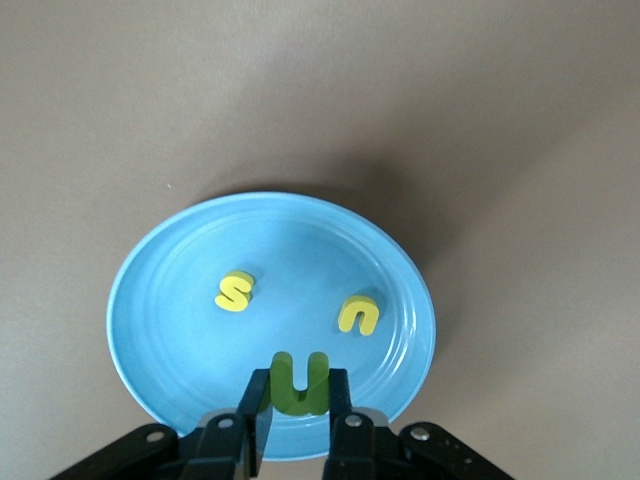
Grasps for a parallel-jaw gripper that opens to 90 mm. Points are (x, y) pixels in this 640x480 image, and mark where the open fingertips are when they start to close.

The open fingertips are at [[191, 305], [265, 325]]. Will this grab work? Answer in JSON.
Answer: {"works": false, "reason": "slips"}

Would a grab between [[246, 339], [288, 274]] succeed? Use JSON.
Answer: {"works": false, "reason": "misses"}

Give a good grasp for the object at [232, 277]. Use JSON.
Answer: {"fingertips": [[218, 324], [253, 253]]}

